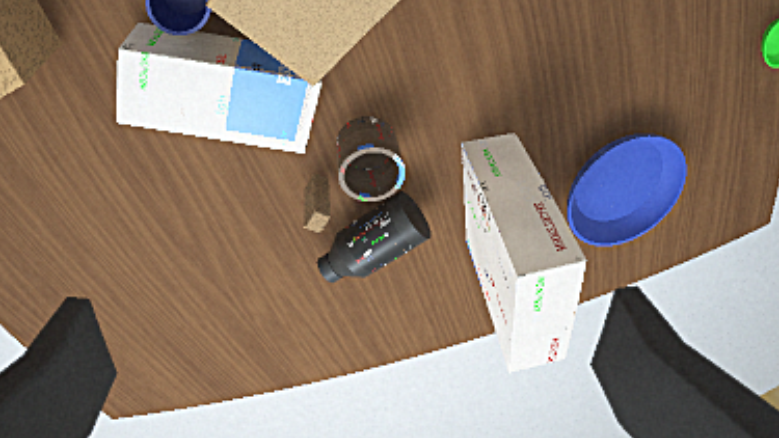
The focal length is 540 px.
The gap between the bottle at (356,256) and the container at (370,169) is 2.7 centimetres.
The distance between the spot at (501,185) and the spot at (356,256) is 15.6 centimetres.
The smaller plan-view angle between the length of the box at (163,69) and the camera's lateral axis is 17 degrees.
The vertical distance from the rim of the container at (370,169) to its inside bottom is 4.4 centimetres.
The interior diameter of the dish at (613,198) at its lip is 14.1 centimetres.
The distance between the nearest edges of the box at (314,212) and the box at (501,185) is 13.1 centimetres.
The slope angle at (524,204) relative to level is 90 degrees.
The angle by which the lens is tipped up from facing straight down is 42 degrees.
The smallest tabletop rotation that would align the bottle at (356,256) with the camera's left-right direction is 36 degrees.
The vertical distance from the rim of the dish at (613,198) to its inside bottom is 2.3 centimetres.
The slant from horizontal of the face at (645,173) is 0 degrees.
